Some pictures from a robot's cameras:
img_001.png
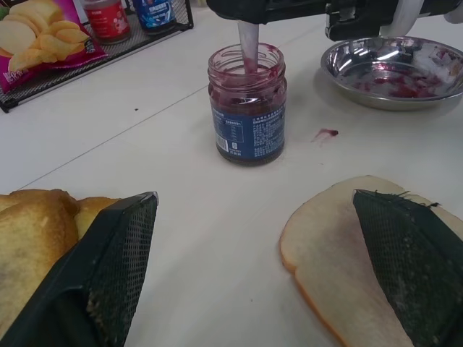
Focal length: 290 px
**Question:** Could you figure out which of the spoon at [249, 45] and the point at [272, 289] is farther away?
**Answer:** the spoon at [249, 45]

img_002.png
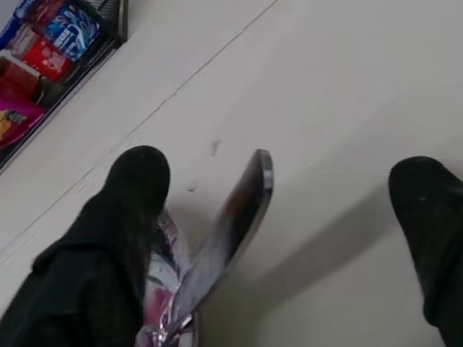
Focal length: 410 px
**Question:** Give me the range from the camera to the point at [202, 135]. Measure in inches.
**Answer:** 7.9 inches

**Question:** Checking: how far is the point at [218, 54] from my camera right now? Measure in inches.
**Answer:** 9.4 inches

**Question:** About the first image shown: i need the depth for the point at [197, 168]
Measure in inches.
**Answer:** 9.3 inches

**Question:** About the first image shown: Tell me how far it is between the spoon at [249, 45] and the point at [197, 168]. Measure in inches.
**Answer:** 4.0 inches

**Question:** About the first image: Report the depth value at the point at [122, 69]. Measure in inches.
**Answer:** 15.0 inches

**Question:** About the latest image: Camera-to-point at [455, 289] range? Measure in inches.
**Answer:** 2.9 inches

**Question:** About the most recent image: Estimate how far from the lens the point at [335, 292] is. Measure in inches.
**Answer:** 4.3 inches

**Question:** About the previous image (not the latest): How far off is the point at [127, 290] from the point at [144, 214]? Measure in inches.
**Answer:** 0.9 inches

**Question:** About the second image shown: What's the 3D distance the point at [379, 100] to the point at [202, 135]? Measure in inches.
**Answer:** 3.7 inches

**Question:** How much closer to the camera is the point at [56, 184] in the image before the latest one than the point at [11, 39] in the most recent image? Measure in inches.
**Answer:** 7.3 inches

